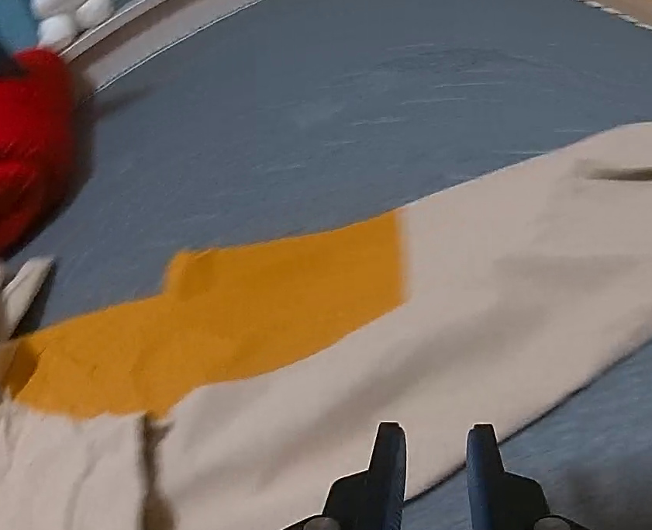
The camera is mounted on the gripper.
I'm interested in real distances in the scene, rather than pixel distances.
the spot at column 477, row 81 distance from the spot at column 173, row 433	443 millimeters
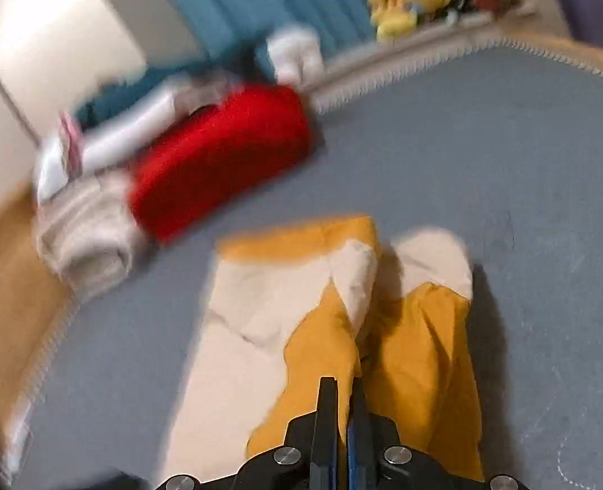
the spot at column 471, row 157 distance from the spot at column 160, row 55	1438 millimeters
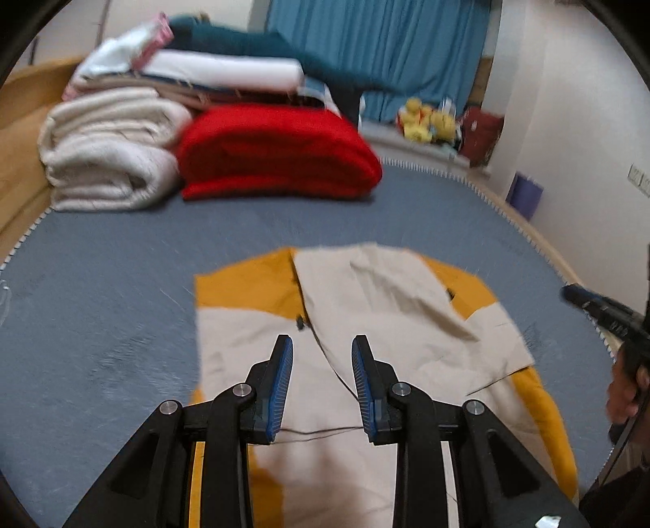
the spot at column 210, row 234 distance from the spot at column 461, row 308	535 millimeters
